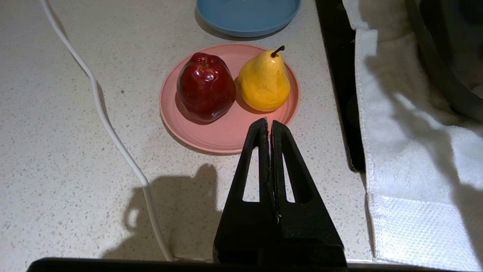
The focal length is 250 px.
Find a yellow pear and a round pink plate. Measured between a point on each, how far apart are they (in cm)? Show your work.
Yellow pear: at (264, 81), depth ≈ 31.4 cm
Round pink plate: at (226, 132), depth ≈ 33.4 cm
Offset across the image ≈ 8.2 cm
Depth offset = 33.4 − 31.4 = 2.0 cm
Total distance = √(offset across the image² + depth offset²) = √(8.2² + 2.0²) = 8.4 cm
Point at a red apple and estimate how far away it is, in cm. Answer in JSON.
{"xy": [205, 86], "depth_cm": 28.2}
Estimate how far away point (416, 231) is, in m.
0.26
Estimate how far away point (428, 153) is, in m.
0.30
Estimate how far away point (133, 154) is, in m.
0.33
